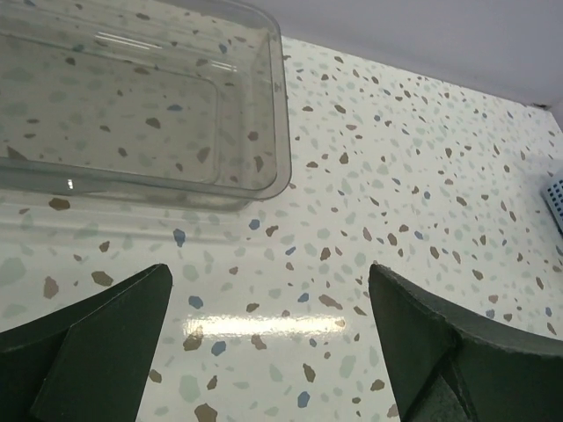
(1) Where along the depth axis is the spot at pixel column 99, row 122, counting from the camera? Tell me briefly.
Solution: Roughly 40.4 centimeters from the viewpoint.
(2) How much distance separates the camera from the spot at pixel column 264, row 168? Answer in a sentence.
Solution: The spot at pixel column 264, row 168 sits about 45.9 centimeters away.
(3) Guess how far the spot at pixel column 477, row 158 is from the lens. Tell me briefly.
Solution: 63.6 centimeters.
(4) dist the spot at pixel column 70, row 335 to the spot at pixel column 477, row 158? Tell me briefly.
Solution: Straight line: 70.2 centimeters.
